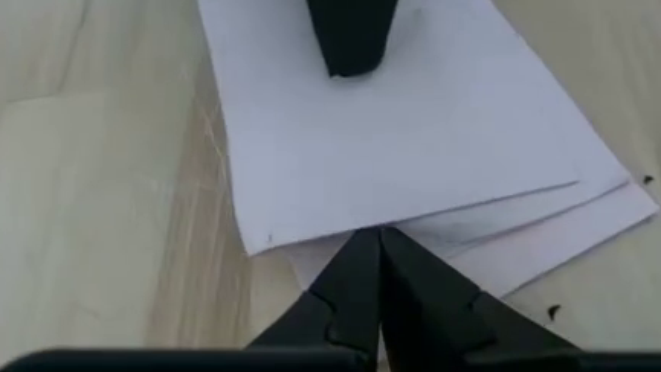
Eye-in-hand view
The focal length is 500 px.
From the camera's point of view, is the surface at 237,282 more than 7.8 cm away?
Yep
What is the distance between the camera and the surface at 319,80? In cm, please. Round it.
13 cm
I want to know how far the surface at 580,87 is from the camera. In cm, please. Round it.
12 cm
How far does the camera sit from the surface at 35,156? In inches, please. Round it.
6 in
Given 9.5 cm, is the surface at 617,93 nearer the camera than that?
Nope
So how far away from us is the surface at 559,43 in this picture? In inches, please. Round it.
5 in
